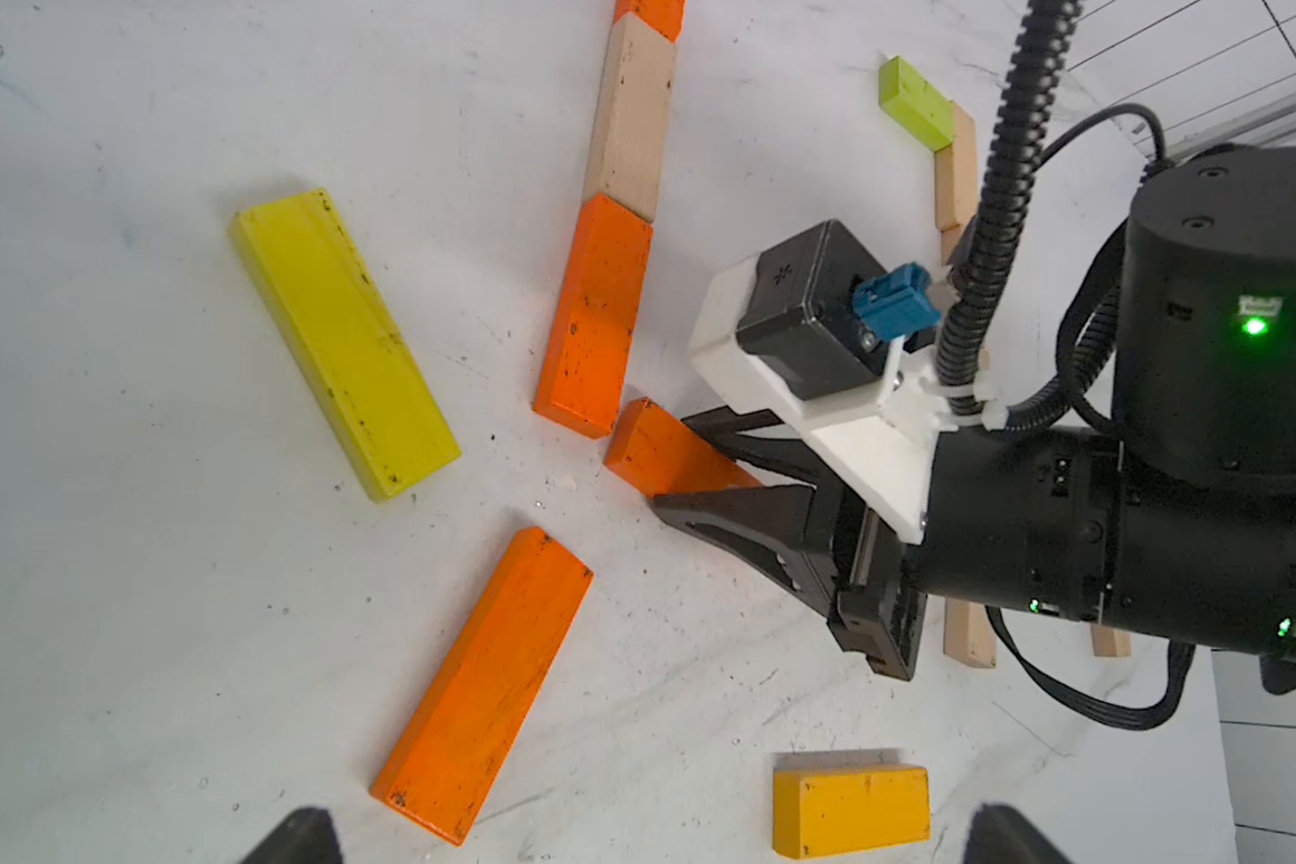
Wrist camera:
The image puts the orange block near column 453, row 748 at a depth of twenty-two centimetres.
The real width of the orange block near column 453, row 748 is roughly three centimetres.
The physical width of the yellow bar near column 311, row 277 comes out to three centimetres.
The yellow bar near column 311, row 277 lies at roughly twenty-two centimetres from the camera.
